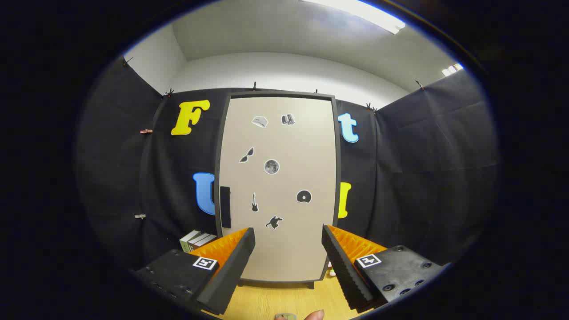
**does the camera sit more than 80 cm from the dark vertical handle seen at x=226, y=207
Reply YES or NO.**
NO

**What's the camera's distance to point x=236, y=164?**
Depth: 40.7 cm.

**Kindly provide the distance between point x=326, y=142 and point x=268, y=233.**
Estimated: 35.1 cm.

